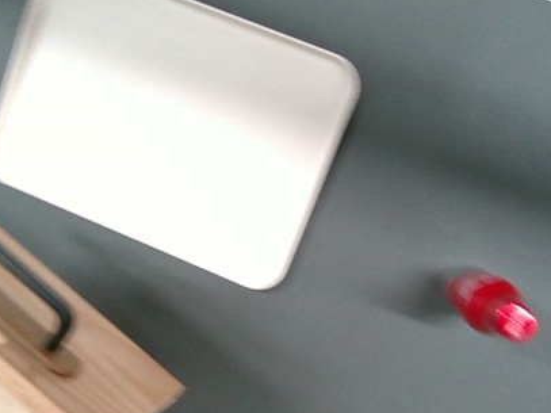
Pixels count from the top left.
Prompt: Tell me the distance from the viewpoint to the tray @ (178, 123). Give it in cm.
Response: approx. 59.4 centimetres

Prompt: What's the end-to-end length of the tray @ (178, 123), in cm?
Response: approx. 39.4 centimetres

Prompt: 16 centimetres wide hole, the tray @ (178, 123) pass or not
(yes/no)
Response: no

